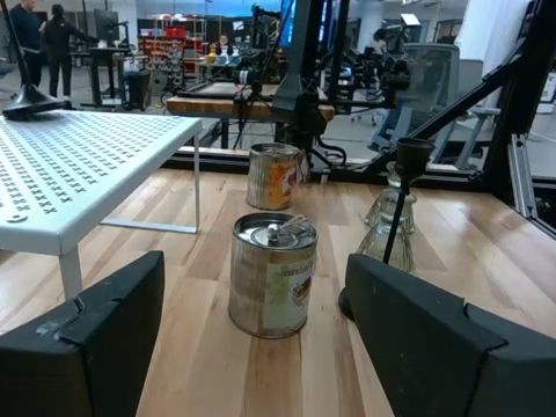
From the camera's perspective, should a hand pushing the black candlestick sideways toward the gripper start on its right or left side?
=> Right
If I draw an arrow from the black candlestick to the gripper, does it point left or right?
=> Left
